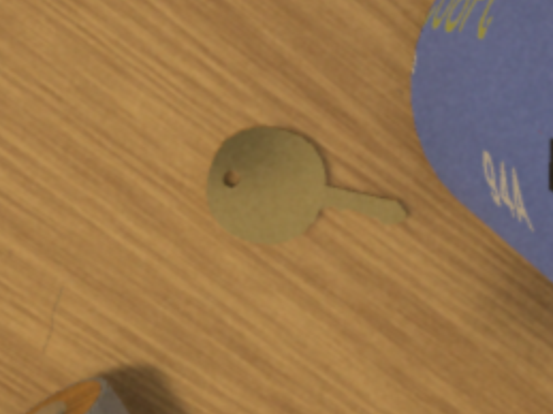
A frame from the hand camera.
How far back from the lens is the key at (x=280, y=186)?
about 21.9cm

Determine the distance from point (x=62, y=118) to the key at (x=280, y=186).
about 5.3cm

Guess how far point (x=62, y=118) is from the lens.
about 21.5cm

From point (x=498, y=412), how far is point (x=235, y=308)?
about 7.4cm

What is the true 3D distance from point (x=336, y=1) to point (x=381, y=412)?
about 10.3cm

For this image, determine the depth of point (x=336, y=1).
about 21.3cm

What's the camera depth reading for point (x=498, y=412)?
about 24.0cm

